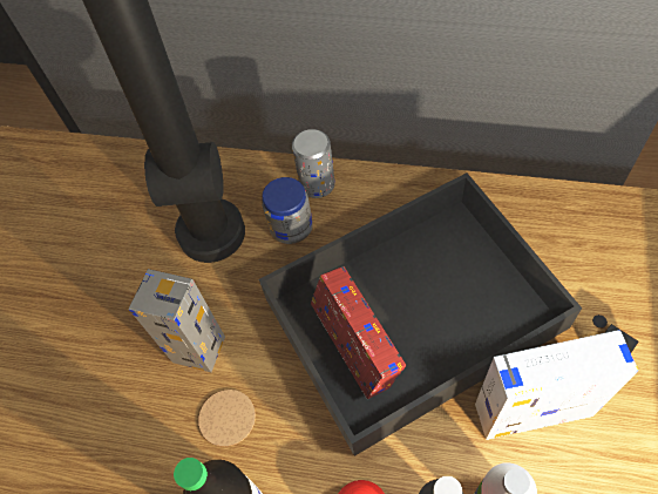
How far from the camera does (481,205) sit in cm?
108.6

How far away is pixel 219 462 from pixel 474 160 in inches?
37.93

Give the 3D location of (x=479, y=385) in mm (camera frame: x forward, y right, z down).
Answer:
(981, 232, 214)

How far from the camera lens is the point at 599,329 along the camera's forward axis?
1011 millimetres

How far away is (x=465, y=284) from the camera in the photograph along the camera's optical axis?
1.067 m

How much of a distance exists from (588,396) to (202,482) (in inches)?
19.86

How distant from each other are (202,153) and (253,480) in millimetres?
491

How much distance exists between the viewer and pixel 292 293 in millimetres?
1085

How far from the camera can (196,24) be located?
126.9 cm

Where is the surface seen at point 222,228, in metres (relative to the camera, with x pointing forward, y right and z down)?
(1.109, -0.184, -0.032)

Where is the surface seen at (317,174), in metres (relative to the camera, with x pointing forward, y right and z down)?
(1.119, -0.020, -0.127)

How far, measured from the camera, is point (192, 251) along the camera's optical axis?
1.108 meters

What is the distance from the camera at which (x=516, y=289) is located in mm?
1055

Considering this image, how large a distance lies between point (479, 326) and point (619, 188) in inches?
15.19

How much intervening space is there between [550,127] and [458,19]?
0.338 m

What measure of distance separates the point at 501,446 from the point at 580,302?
0.914ft

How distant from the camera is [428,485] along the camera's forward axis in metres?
0.770

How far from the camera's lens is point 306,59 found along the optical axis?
1295 mm
